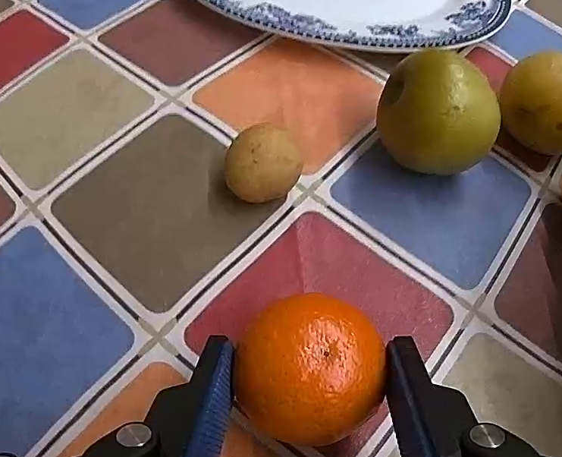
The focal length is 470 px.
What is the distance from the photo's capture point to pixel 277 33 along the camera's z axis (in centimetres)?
20.4

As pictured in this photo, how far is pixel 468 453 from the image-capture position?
71 mm

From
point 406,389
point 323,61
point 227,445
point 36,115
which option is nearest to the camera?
point 406,389

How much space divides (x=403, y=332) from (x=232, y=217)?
0.237ft

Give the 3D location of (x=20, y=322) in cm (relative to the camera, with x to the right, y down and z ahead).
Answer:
(-9.1, 3.2, 14.2)

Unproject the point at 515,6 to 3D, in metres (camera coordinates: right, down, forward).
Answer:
(0.160, -0.155, 0.267)

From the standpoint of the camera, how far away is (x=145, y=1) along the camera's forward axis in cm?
23.5

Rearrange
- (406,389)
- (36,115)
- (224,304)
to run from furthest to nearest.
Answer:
(36,115), (224,304), (406,389)

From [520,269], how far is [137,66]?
191mm

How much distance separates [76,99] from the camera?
0.638ft

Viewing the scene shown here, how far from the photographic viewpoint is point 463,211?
17.6 centimetres

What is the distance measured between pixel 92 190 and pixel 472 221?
0.149m

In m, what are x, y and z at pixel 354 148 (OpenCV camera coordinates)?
(0.030, -0.033, 0.188)

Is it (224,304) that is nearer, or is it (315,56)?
(224,304)

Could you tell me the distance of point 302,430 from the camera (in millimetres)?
99

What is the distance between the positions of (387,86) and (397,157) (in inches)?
1.06

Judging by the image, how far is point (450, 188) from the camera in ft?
0.592

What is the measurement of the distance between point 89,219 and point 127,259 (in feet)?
0.078

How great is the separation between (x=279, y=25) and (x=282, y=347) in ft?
0.524

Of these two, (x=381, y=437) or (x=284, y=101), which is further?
(x=284, y=101)

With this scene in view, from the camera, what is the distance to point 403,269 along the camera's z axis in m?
0.161

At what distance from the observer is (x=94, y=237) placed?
0.160 metres

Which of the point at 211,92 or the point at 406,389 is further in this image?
the point at 211,92
